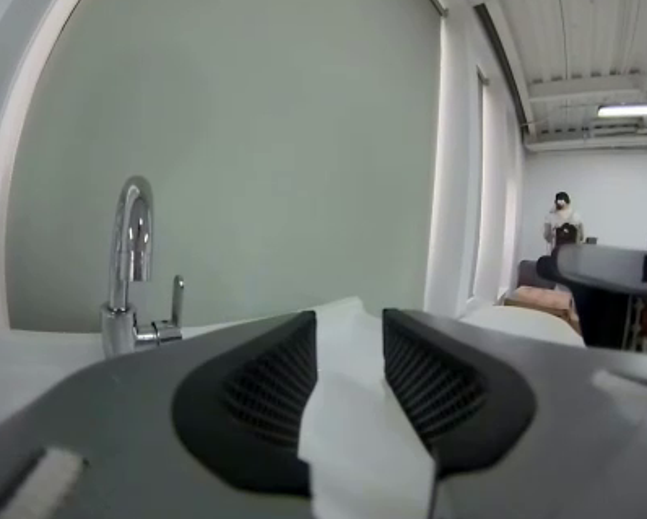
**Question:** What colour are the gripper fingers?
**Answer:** Black

**Question:** Tell me how far into the scene pixel (217, 187) sits, measured from the camera. Reply in plain English.
**Answer:** It's 48.8 cm away.

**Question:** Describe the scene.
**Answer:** A gripper with two black ribbed fingers holds something white, like paper or cloth, above a grey surface. A chrome faucet stands on the left in front of a pale green panel. On the right, the view opens into a white room with a person in the background.

**Question:** Which object, pixel (390, 412) or the faucet @ (129, 267), has more distance to the camera? Reply in plain English.
**Answer:** Pixel (390, 412) is the more distant one.

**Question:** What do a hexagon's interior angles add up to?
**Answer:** The interior angles of a simple hexagon add up to 720 degrees.

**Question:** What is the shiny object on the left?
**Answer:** A chrome faucet

**Question:** How far off is pixel (475, 270) from whoever took this picture? Reply in plain English.
**Answer:** That's 187.7 cm.

